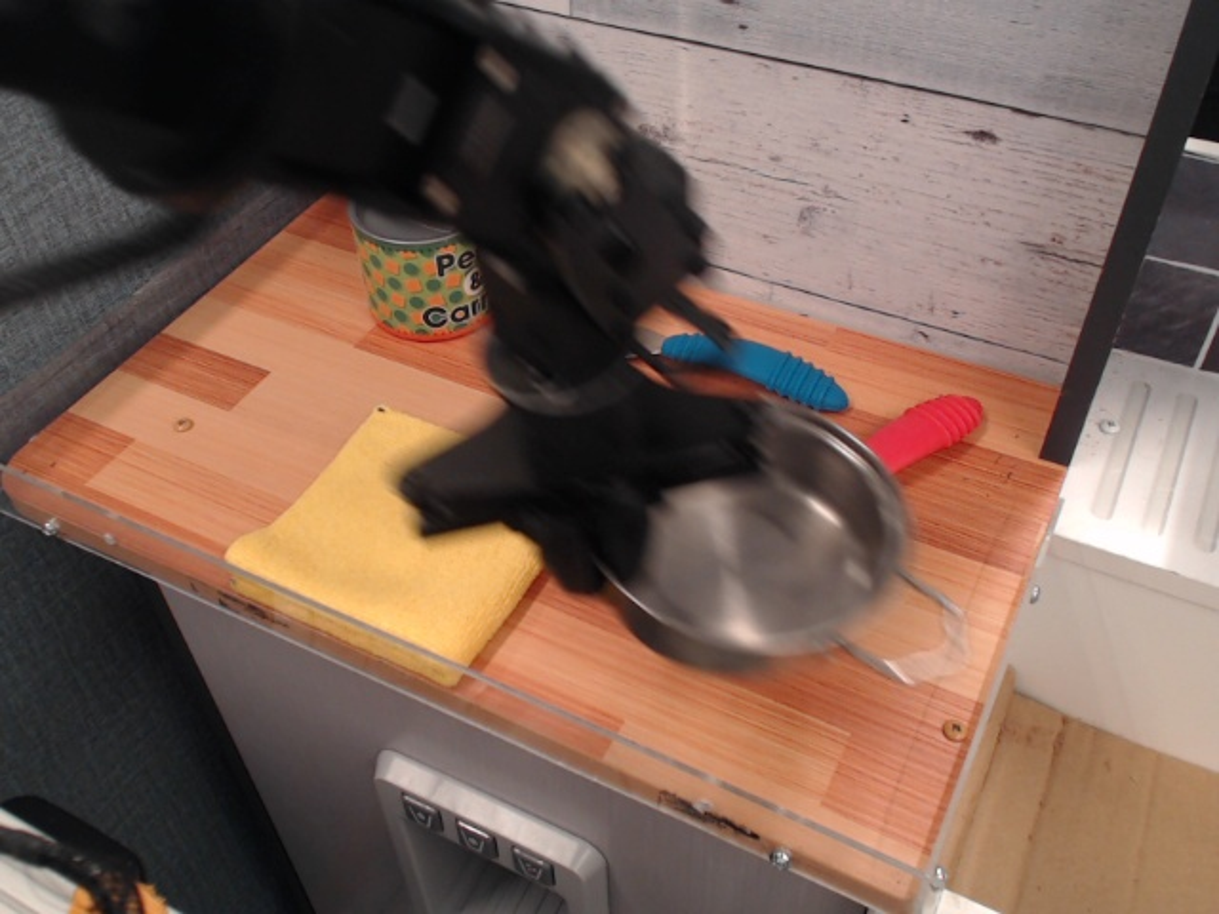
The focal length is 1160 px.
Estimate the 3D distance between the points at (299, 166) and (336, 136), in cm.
0.7
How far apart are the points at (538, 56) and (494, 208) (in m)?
0.027
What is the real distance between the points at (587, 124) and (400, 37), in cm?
4.5
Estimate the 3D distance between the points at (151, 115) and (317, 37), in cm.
2.3
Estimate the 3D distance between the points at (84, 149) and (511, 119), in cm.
6.9
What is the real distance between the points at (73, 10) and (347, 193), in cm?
5.8
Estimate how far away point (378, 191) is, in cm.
19.0
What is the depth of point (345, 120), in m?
0.177
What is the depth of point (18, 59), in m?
0.130
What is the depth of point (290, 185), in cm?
17.7
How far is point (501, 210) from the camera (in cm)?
20.7
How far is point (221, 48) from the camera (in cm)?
14.4
